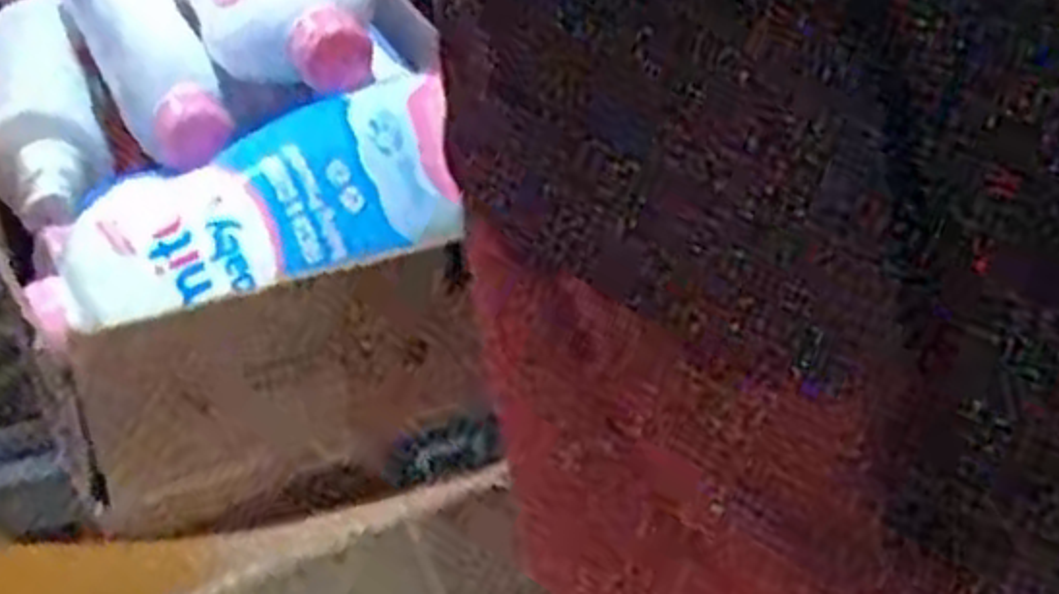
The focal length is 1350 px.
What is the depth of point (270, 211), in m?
0.59
